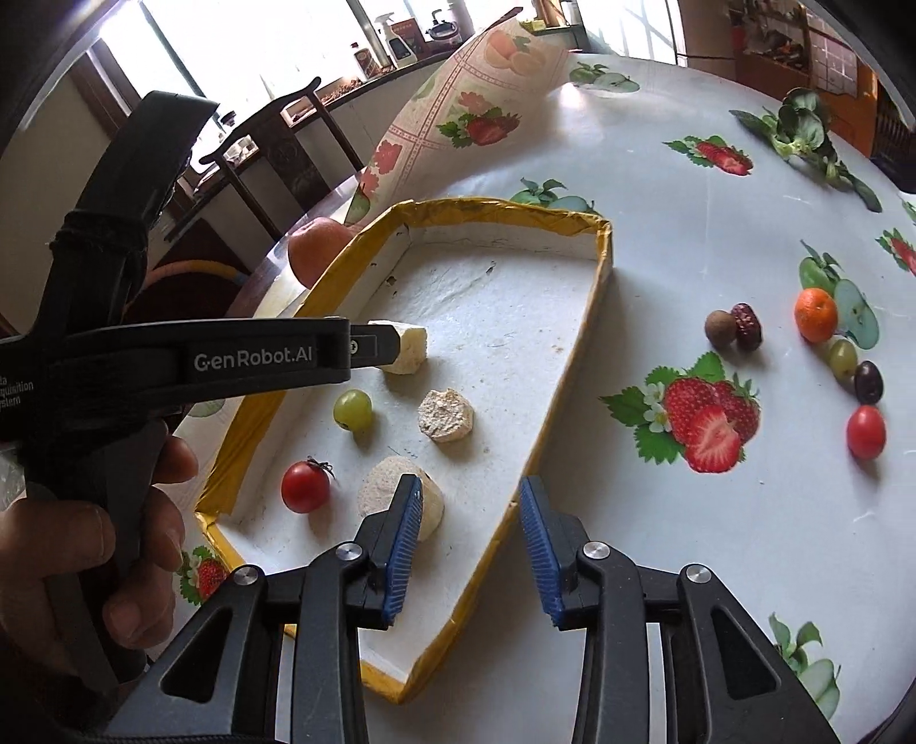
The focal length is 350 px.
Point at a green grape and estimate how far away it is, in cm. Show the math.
Position in the image: (354, 406)
Edges: (352, 389), (352, 431)
Size in pixels = 431 - 389 = 42 px
Physical size ≈ 2.6 cm
Distance = focal length · physical size / size in pixels = 350 · 2.6 / 42 = 21.7 cm
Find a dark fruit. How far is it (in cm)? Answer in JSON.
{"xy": [749, 337], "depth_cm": 15.5}
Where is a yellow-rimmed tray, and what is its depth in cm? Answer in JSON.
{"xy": [504, 283], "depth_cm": 24.2}
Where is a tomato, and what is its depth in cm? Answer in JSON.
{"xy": [307, 486], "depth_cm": 18.3}
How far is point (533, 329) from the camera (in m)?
0.215
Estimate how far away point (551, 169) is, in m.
0.269
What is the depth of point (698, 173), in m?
0.211
